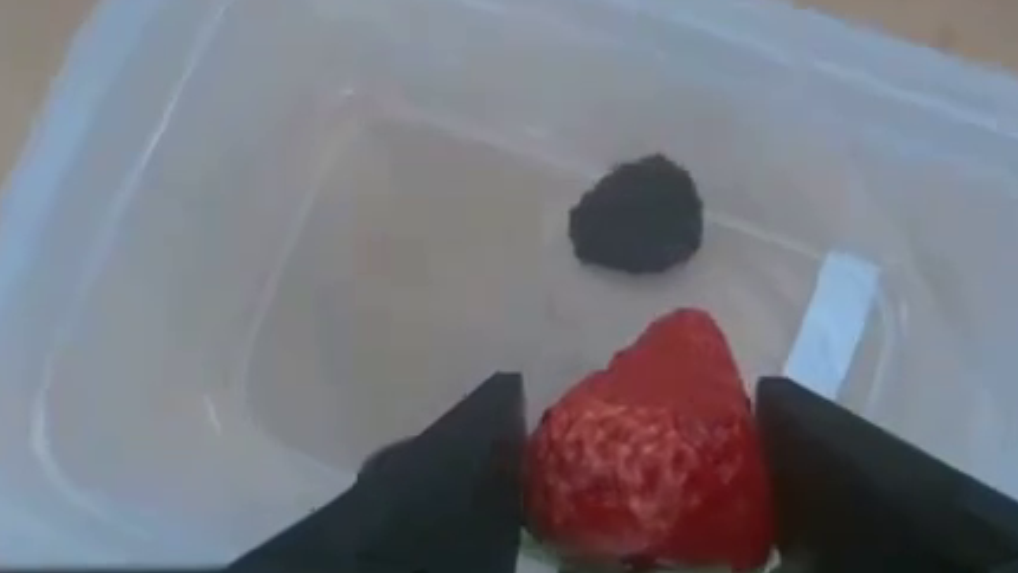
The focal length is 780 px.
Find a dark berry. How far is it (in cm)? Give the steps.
Pixel: (638, 216)
Edges: (569, 214), (701, 214)
Span in pixels = 701 - 569 = 132 px
True span ~ 2.6 cm
Distance from the camera = focal length * true span / span in pixels = 780 * 2.6 / 132 = 15.4 cm
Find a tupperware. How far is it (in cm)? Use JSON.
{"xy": [178, 60], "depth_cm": 13.4}
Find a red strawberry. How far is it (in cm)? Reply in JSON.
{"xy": [647, 470], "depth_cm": 8.8}
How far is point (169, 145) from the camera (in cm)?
13.9
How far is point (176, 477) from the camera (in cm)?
16.7
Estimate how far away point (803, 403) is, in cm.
9.7
